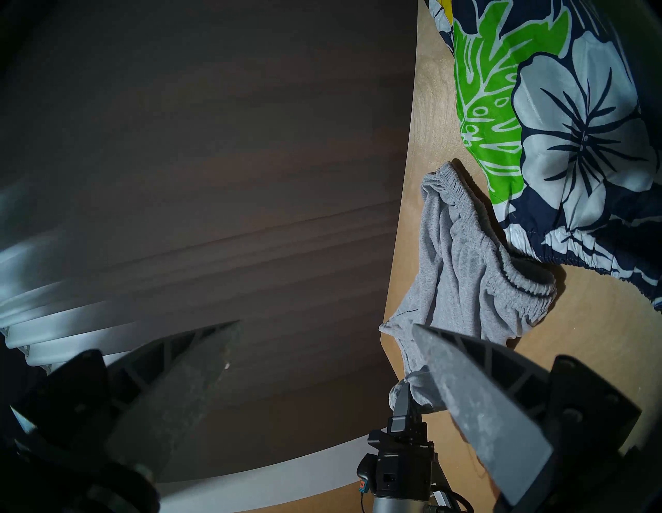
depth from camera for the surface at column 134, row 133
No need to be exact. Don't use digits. six hundred thirty-four millimetres
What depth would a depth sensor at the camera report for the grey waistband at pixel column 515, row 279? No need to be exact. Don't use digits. one hundred seventy-four millimetres
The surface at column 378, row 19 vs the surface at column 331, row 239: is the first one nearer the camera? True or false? true
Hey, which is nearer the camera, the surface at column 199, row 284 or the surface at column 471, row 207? the surface at column 471, row 207
